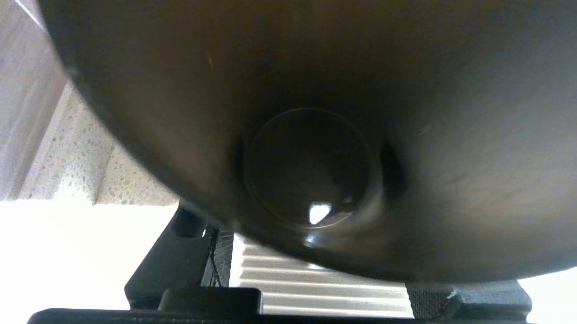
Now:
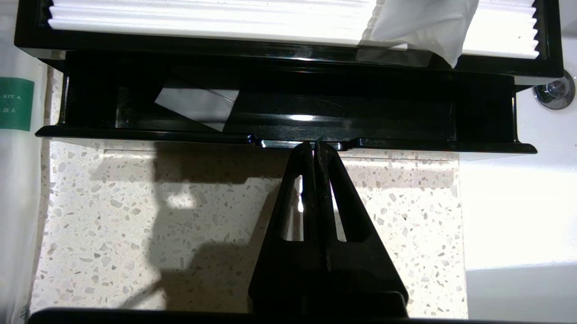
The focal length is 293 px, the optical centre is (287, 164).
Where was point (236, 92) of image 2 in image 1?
out of view
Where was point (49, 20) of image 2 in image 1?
out of view
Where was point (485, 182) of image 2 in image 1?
out of view
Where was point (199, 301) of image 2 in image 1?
out of view
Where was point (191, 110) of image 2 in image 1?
out of view
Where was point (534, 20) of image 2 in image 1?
out of view
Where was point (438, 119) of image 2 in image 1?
out of view
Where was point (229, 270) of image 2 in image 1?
out of view
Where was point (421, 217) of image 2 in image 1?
out of view
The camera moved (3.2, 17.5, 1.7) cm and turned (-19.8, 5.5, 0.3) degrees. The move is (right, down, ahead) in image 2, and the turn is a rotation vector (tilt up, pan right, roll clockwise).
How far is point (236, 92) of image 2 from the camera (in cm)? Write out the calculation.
Match in image 1: out of view, so can't triangulate
Estimated depth ≈ 16.2 cm
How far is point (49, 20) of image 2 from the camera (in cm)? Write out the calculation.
Match in image 1: out of view, so can't triangulate
Estimated depth ≈ 10.7 cm
